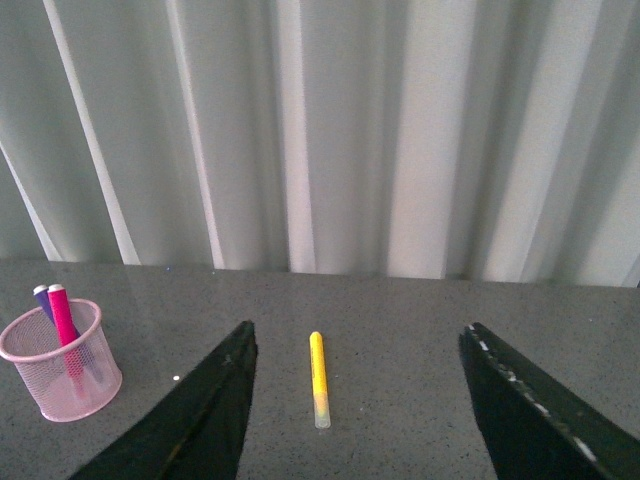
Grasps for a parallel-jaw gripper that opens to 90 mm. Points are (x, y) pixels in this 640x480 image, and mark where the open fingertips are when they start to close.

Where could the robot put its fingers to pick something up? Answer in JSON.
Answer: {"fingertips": [[302, 375], [334, 373]]}

